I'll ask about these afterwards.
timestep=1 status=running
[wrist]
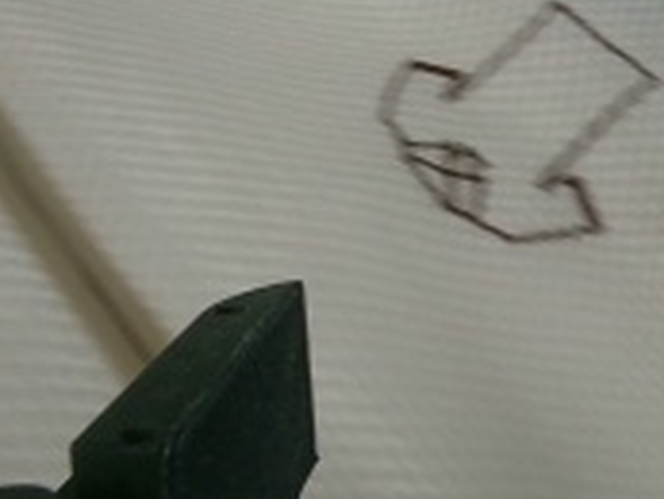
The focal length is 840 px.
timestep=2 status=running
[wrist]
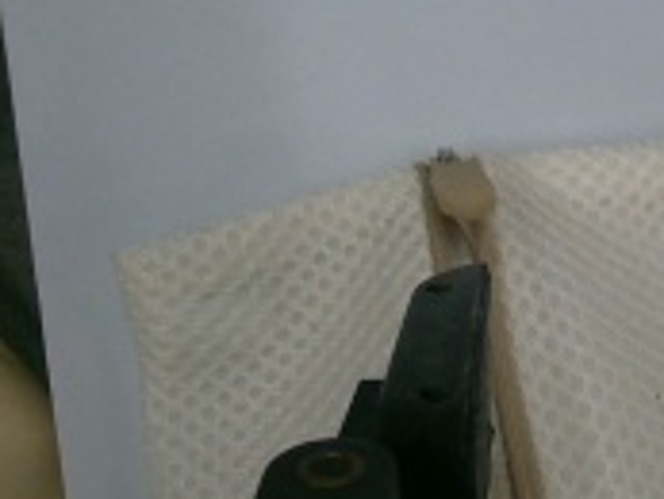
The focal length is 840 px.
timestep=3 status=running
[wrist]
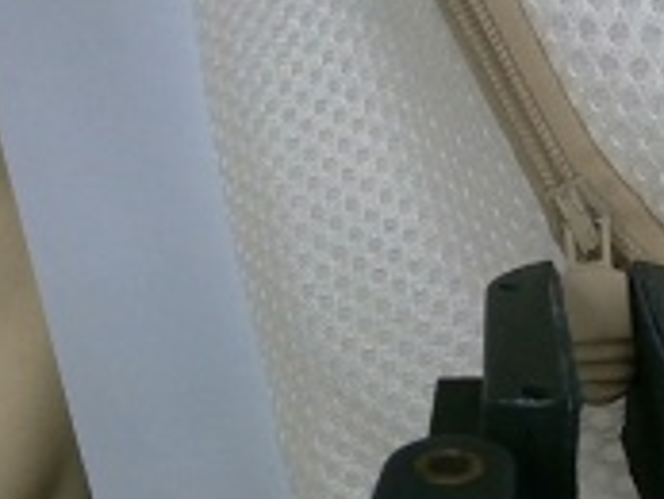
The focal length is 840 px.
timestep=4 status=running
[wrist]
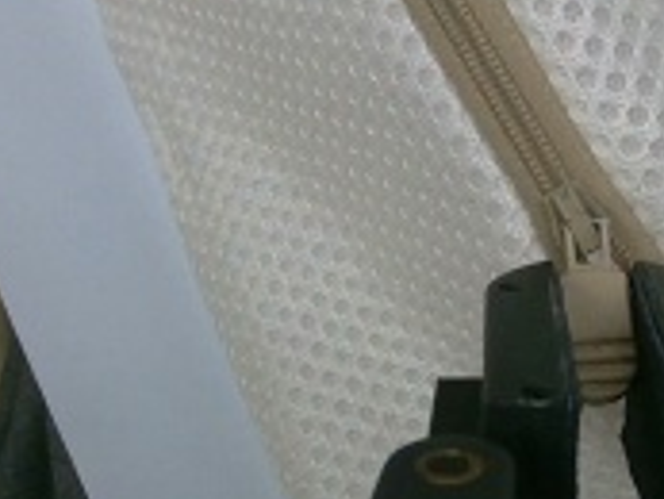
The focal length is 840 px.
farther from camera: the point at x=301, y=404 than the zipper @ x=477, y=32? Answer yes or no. Yes
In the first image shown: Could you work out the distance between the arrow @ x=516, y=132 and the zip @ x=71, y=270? Around 10.2 centimeters
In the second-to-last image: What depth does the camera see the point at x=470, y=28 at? Around 10.4 centimeters
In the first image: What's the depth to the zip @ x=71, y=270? Around 18.6 centimeters
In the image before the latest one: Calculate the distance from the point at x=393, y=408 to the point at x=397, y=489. Around 6.6 centimeters
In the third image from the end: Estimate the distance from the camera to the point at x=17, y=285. Around 24.5 centimeters
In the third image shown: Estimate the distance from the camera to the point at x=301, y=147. Around 14.1 centimeters
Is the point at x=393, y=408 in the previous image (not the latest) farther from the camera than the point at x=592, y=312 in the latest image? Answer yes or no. Yes
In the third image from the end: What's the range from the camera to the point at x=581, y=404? Around 16.0 centimeters
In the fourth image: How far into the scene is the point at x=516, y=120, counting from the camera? Around 10.2 centimeters
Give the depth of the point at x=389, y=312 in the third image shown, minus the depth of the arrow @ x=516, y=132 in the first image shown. -6.9 centimeters
